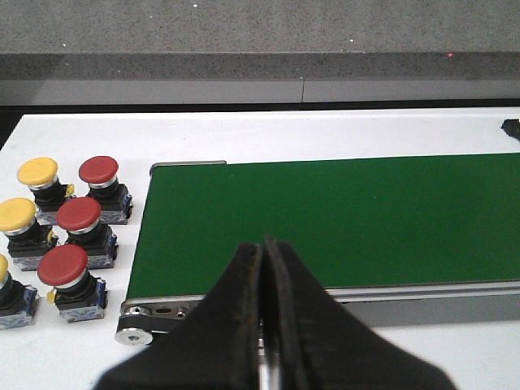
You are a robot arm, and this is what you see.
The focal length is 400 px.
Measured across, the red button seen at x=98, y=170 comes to 4cm.
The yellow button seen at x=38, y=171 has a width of 4cm.
